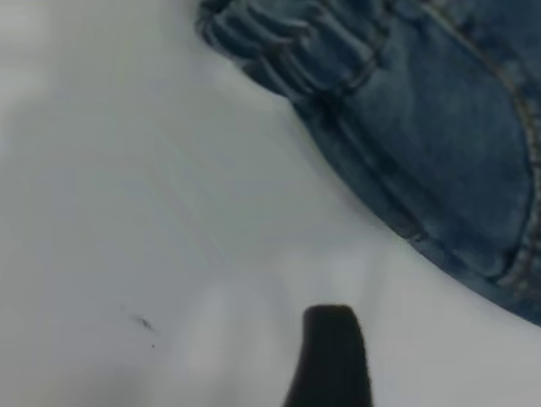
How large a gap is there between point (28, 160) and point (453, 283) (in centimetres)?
14.3

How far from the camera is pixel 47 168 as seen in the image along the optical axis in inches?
10.51

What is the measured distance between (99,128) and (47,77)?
0.022 m

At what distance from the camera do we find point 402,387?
298 mm

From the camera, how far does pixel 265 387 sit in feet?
0.948

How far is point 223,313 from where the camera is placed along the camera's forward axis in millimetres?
283

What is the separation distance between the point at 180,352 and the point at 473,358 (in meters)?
0.098

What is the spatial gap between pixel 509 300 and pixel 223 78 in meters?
0.118

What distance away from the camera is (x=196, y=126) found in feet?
0.900

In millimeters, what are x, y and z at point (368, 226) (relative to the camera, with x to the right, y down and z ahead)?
(32, 7, 289)

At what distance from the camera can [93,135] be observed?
0.881 ft

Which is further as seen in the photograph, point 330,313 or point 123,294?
point 123,294

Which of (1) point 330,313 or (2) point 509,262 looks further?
(2) point 509,262

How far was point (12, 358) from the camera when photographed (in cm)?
27.2

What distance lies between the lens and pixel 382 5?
252 millimetres

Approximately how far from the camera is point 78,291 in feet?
0.897

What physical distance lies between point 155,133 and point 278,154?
3.9cm

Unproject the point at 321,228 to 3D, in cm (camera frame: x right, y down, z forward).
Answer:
(1.7, 0.8, 28.6)

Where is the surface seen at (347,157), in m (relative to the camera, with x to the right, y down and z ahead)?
(0.024, -0.014, 0.273)

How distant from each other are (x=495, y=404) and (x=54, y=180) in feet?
0.537
